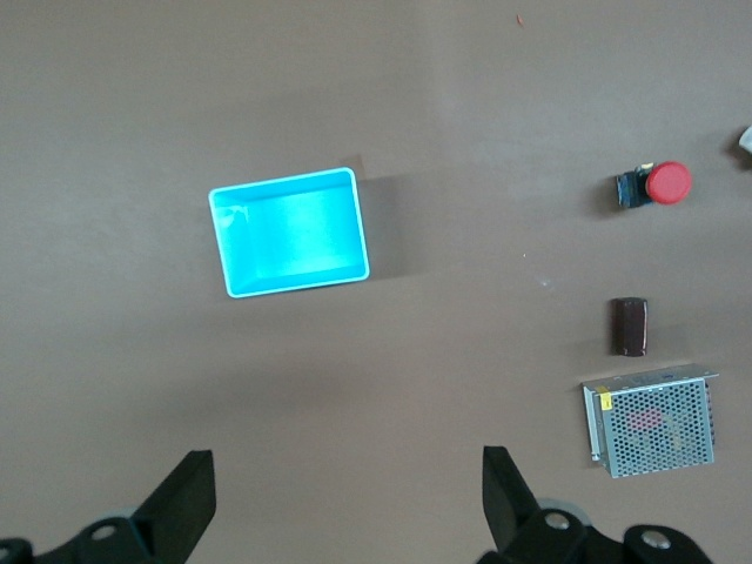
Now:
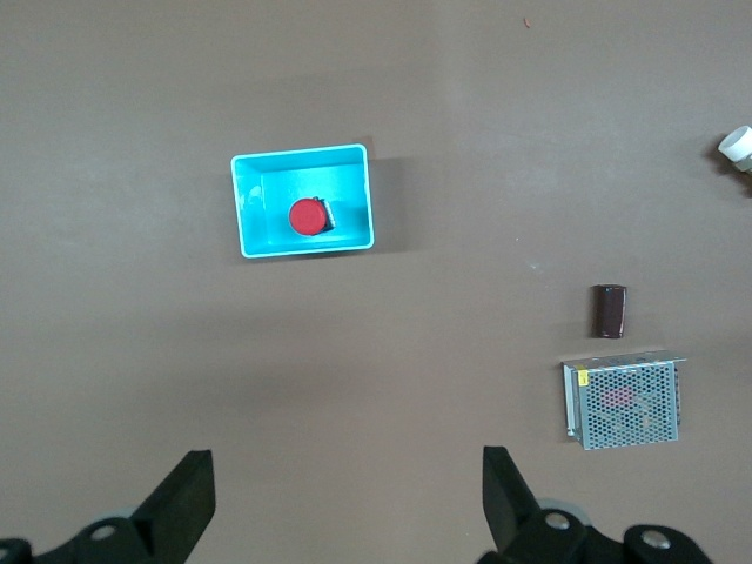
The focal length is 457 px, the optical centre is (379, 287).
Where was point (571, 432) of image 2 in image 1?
[596, 457]
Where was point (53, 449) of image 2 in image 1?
[47, 506]
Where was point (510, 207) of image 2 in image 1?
[515, 221]
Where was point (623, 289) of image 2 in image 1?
[643, 302]
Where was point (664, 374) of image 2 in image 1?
[694, 392]
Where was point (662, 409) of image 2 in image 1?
[694, 430]
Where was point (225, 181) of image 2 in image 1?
[206, 214]
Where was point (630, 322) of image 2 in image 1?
[653, 337]
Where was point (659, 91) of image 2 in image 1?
[670, 84]
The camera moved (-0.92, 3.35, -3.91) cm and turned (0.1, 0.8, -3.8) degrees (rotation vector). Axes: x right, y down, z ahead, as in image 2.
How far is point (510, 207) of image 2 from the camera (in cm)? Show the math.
Match in image 1: (515, 221)
Lens distortion: small
With the camera's turn undone = (515, 221) rotated by (-0.1, -0.8, 3.8) degrees = (512, 231)
Shift in y = 231 - 207 = 24 px
Pixels from centre = 231 - 287 = -56 px
Depth = (focal length × move down - pixels from centre × move ahead) / shift = (457 × 3.35 - (-56) × (-3.91)) / 24 = (1530.95 - 218.96) / 24 = 1311.99 / 24 = 54.7 cm
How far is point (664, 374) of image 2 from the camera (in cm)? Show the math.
Match in image 1: (694, 392)
Lens distortion: small
With the camera's turn undone = (694, 392) rotated by (-0.1, -0.8, 3.8) degrees = (677, 412)
Shift in y = 412 - 374 = 38 px
Pixels from centre = 412 - 287 = 125 px
Depth = (focal length × move down - pixels from centre × move ahead) / shift = (457 × 3.35 - 125 × (-3.91)) / 38 = (1530.95 - (-488.75)) / 38 = 2019.7 / 38 = 53.1 cm
